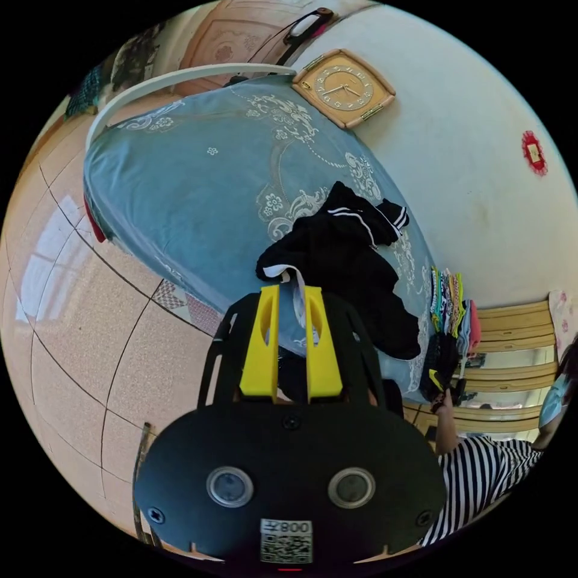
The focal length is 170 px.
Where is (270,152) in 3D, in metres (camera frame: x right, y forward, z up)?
(-0.054, 0.326, 0.344)

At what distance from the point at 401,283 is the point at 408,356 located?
29.2 cm

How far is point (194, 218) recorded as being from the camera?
0.237m

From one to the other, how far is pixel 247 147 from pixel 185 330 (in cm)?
80.2

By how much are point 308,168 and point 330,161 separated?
145 mm

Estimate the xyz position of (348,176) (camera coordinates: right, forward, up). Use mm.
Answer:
(199, 495, 417)

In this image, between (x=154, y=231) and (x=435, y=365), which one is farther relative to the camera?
(x=435, y=365)

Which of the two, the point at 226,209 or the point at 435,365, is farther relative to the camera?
the point at 435,365

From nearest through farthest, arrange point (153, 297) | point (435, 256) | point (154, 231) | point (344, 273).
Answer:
1. point (154, 231)
2. point (344, 273)
3. point (153, 297)
4. point (435, 256)

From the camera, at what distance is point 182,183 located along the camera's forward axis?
22.2 cm

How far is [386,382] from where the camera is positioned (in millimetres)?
495

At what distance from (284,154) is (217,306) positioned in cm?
40.2

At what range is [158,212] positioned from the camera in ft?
0.668

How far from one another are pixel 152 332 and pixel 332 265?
856mm

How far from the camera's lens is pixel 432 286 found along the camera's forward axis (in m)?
0.936

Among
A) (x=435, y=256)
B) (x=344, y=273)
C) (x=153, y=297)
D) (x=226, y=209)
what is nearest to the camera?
(x=226, y=209)

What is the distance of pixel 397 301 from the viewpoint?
1.656ft

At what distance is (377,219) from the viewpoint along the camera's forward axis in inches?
18.83

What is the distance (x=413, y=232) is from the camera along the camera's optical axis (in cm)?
81.3

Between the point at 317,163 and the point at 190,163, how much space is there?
0.354m

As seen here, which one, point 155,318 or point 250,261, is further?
point 155,318

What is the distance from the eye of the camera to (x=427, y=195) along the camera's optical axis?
2.349 ft

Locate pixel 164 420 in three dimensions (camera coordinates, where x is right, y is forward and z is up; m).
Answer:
(-0.691, 0.600, -0.680)
